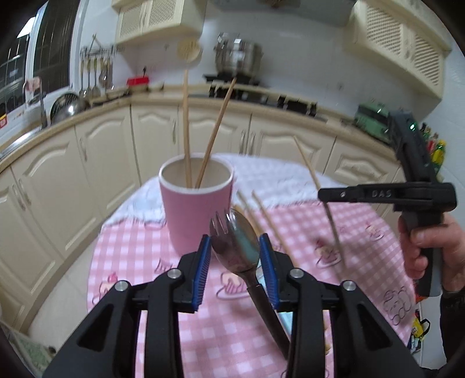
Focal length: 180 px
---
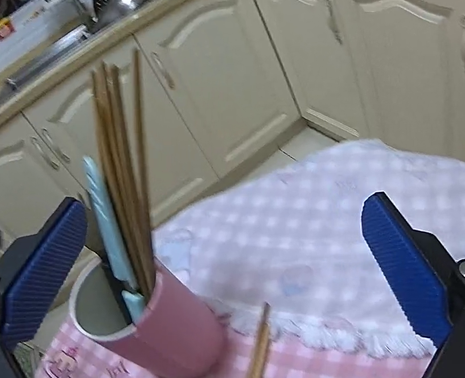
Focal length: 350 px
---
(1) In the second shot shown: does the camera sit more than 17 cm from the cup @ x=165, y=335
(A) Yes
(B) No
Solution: A
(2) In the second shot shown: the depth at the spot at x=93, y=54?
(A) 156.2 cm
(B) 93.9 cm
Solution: B
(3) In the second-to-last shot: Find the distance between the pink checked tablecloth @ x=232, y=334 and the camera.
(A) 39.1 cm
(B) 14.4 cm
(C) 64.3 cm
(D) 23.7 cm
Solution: B
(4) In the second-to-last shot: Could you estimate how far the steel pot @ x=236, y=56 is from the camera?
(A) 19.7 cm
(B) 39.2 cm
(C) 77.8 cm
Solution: C
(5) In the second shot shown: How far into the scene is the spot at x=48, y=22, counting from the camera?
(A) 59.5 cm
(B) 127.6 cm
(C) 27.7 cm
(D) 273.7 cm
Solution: B
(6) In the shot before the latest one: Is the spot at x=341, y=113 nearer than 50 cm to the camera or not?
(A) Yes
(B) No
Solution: B
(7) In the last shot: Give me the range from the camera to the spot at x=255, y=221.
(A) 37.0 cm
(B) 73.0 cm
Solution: A
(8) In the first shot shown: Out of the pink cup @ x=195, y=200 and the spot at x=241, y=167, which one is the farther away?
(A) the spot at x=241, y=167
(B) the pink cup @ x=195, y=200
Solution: A
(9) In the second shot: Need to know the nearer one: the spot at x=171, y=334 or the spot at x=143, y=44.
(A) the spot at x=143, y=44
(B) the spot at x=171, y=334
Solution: B
